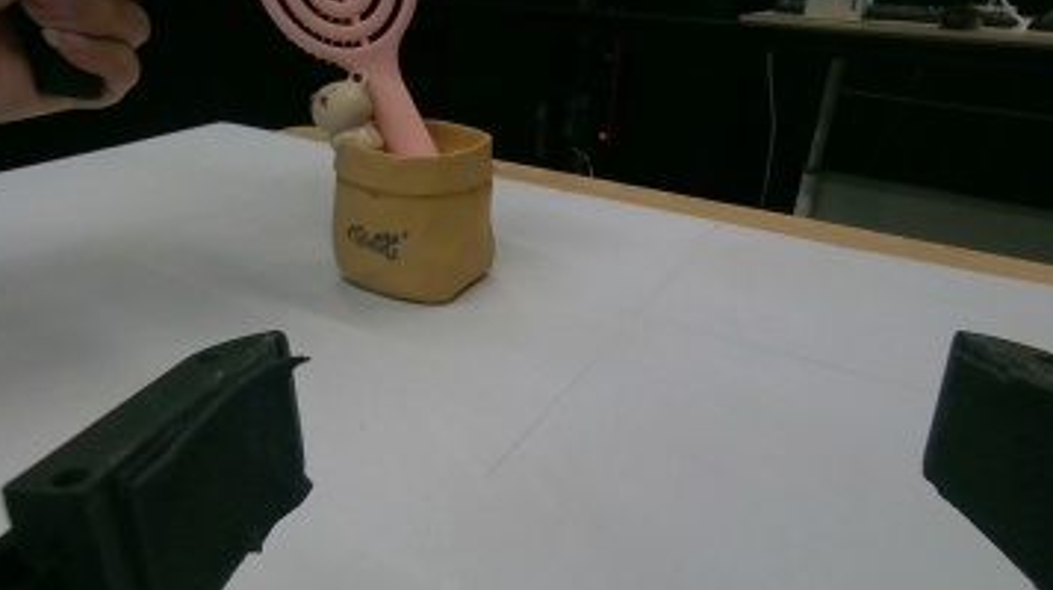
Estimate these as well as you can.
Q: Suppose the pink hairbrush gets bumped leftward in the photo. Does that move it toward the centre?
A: no
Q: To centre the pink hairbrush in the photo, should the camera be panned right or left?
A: left
